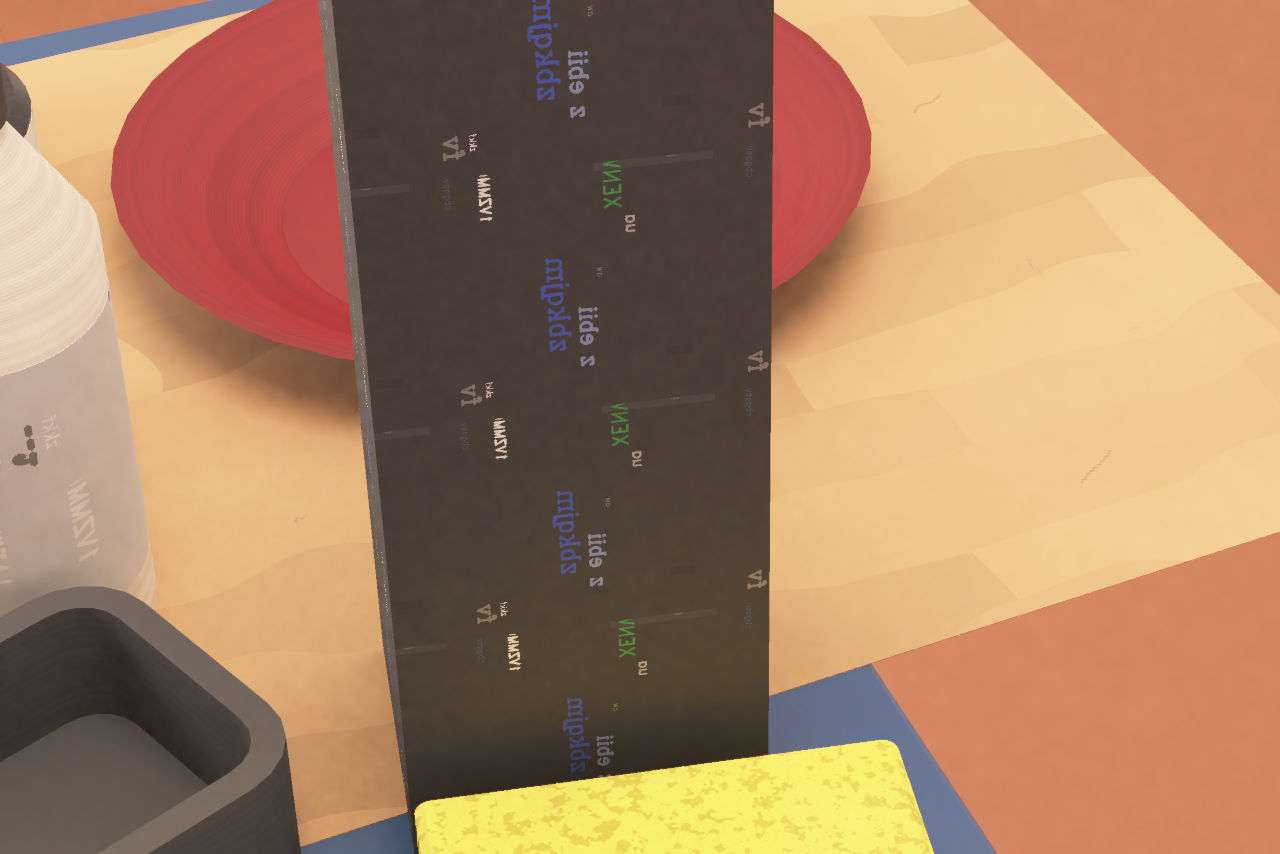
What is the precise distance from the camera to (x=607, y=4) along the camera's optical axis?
0.502m

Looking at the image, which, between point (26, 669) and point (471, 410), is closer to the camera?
point (471, 410)

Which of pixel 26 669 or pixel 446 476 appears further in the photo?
pixel 26 669

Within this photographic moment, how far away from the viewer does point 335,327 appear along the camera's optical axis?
752 millimetres

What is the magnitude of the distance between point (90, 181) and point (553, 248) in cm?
32.9

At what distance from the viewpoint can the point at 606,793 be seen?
1.935 ft

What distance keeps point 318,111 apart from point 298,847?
281mm

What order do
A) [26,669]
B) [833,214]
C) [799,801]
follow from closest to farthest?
1. [799,801]
2. [26,669]
3. [833,214]

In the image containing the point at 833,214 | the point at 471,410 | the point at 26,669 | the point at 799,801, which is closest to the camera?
the point at 471,410

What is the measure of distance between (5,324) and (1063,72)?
197.2 cm

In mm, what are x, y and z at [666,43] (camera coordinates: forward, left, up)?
(509, -5, 65)

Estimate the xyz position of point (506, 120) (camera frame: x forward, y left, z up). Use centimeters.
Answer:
(51.3, 2.3, 5.3)

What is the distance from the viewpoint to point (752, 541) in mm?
581

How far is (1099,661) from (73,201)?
1.385 metres

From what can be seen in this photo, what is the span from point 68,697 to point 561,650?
0.408ft

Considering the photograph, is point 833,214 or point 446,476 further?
point 833,214

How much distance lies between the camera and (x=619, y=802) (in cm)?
58.8

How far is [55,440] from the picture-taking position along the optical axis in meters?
0.631

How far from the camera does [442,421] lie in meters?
0.550

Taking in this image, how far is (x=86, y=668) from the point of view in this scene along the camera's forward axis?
25.44 inches

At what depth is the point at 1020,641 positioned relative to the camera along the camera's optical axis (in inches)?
76.70

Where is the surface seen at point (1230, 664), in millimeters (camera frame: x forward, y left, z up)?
(1927, -381, -153)

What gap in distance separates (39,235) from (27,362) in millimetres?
27
